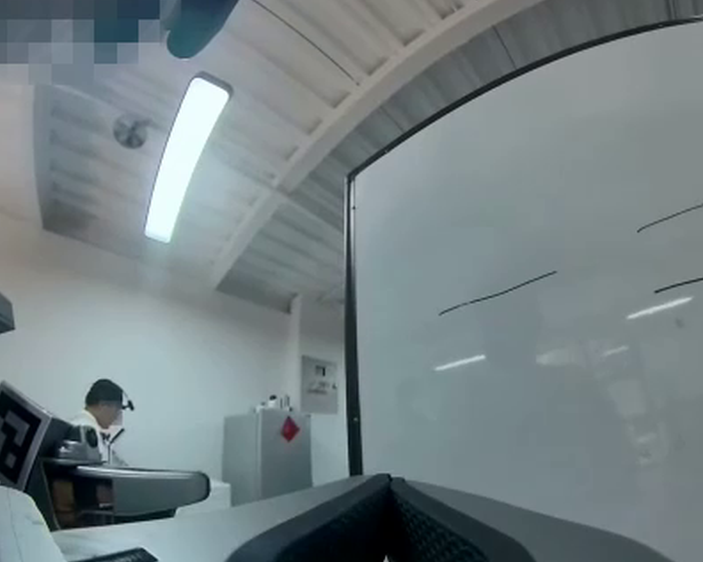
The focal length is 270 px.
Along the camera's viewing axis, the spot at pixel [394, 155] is 1.7 feet out.
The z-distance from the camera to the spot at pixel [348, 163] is 6.9 feet.
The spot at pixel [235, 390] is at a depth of 8.8 feet.
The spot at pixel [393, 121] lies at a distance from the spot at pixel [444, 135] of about 5.3 feet.
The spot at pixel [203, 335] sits 9.1 feet from the camera.
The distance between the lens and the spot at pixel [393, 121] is 5.9 feet.
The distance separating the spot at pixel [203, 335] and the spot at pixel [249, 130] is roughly 6.8 feet.
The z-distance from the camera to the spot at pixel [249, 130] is 6.1 feet.
